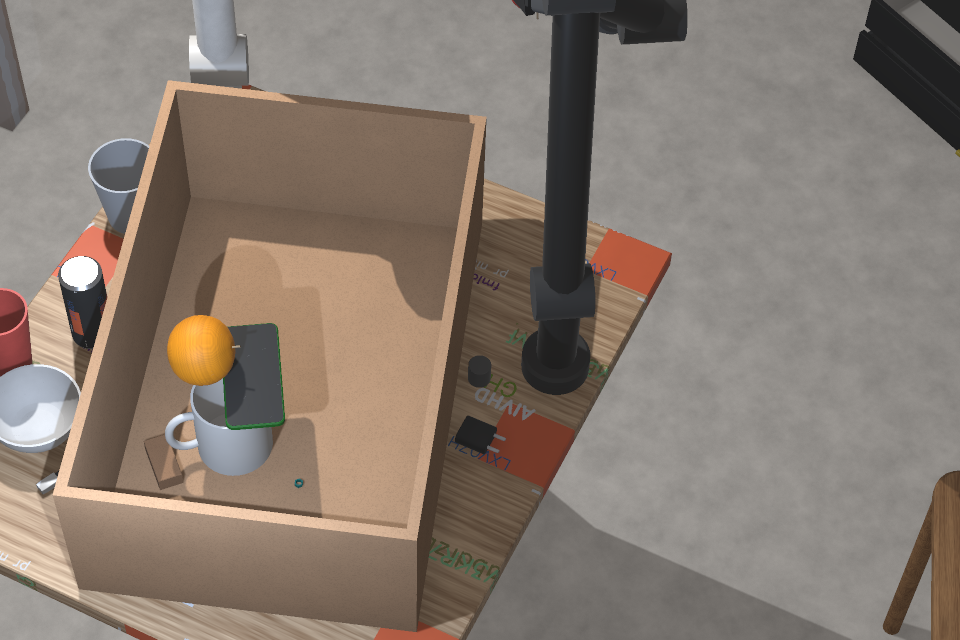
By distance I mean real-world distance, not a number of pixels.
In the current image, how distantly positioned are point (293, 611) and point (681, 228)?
165.1 cm

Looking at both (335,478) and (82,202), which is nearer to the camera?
(335,478)

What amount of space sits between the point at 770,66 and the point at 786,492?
3.133ft

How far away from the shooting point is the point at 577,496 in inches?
142.82

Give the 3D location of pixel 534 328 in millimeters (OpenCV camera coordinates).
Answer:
(70, 11, 2748)

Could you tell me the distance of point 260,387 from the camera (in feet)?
8.351

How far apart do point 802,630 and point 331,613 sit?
4.051 feet

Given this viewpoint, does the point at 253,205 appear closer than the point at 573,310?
No

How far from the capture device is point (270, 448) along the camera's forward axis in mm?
2623

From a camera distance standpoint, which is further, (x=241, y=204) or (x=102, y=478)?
(x=241, y=204)

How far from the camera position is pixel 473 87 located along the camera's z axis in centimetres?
413.5

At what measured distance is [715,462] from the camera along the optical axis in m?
3.672

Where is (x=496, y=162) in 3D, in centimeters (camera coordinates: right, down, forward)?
(3.1, -29.5, 403.2)

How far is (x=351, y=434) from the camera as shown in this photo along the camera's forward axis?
2.648m

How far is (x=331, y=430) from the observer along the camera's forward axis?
2650 millimetres

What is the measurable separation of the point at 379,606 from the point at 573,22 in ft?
2.308

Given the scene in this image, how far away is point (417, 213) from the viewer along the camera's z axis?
9.243ft

